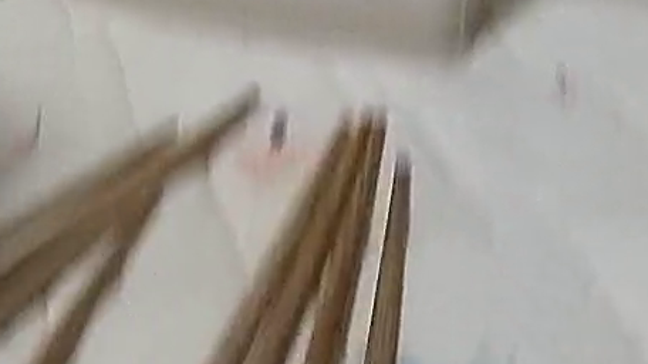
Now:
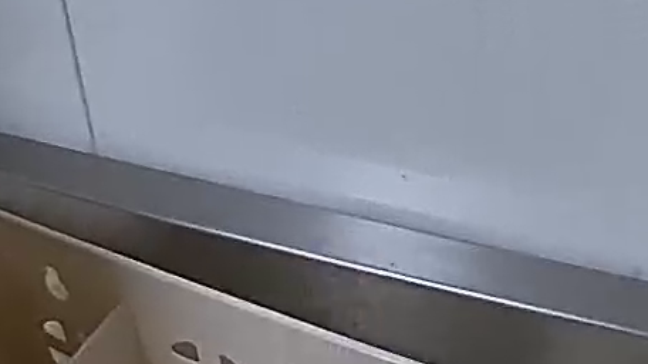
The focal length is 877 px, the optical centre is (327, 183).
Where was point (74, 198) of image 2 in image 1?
out of view
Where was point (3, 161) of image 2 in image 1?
out of view
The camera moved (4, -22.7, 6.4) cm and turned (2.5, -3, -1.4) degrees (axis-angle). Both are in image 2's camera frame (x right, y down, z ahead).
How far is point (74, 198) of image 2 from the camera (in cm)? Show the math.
Match in image 1: out of view, so can't triangulate
Depth: about 34.2 cm
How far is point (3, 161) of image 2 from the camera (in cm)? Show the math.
Match in image 1: out of view, so can't triangulate
Depth: about 36.1 cm
